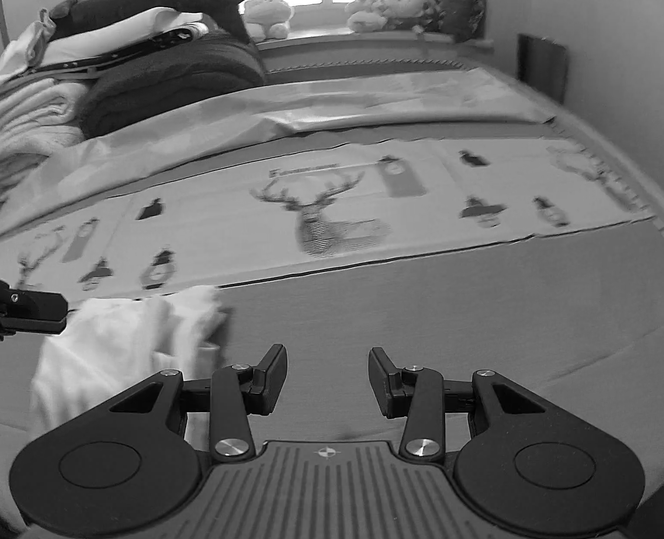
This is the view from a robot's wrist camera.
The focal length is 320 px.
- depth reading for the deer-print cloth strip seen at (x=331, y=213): 44.9cm
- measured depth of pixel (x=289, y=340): 31.4cm
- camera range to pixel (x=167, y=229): 46.6cm
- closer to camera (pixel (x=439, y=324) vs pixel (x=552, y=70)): Pixel (x=439, y=324)
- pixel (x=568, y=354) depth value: 26.3cm
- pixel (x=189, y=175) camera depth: 58.6cm
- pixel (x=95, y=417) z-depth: 5.5cm
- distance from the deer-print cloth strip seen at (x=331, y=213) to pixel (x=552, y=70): 115.0cm
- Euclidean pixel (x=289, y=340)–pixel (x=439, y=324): 15.1cm
